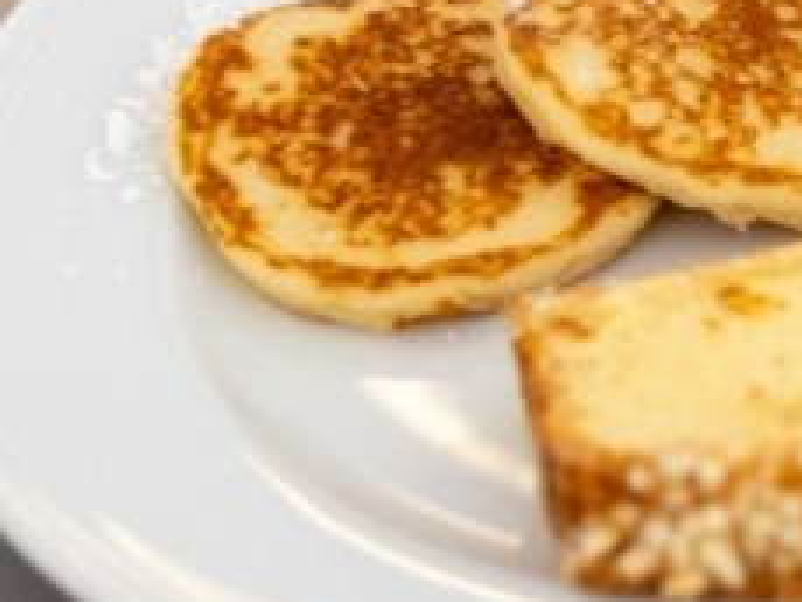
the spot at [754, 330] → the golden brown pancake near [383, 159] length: 8 cm
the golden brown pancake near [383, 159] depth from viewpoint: 72 cm
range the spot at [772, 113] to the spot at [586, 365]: 7 cm
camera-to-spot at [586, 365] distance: 66 cm
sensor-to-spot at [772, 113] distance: 71 cm
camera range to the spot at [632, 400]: 65 cm
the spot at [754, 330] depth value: 66 cm
